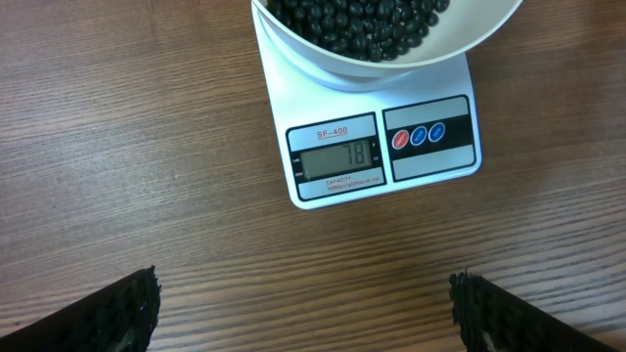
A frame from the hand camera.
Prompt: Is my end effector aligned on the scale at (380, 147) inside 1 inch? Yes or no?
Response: no

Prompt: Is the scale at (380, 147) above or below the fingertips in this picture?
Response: above

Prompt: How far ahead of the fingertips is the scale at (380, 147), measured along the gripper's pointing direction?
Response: 6.0 inches

